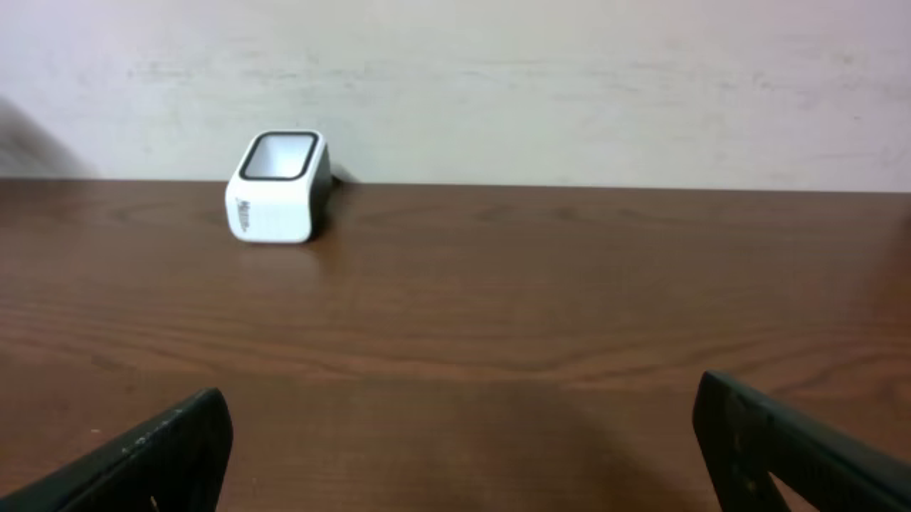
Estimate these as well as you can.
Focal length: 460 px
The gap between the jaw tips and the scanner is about 0.415 m.
